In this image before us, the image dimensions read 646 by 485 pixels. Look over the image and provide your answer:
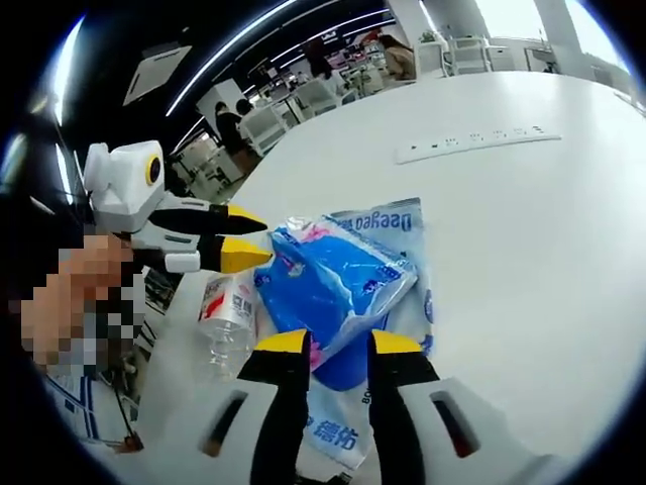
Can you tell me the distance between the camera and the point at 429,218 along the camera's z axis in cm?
19.2

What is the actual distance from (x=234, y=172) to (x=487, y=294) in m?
4.141

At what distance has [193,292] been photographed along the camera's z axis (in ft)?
1.022

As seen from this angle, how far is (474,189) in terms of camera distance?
18.5 centimetres

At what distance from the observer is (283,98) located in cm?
270.4

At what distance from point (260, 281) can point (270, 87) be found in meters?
3.535

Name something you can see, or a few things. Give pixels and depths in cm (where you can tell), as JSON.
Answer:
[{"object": "white round table", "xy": [525, 232]}, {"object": "blue tissue pack", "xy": [333, 283], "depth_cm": 14.1}, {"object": "red label", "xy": [227, 303], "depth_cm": 16.9}, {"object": "flush power strip", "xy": [474, 144], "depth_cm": 23.0}]

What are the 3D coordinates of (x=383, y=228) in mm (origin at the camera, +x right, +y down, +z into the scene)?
(44, -6, 189)

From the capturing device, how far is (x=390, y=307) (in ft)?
0.430

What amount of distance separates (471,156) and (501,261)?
0.162m

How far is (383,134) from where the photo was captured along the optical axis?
0.373 metres

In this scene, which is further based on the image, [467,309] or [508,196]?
[508,196]

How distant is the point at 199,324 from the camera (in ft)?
0.517

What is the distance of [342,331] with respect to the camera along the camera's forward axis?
11.7 centimetres

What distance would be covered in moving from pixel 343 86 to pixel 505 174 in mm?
2395

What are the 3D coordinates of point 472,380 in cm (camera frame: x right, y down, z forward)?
(8.6, 9.0, 8.8)

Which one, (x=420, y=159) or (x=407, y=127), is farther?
(x=407, y=127)

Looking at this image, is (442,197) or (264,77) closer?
(442,197)
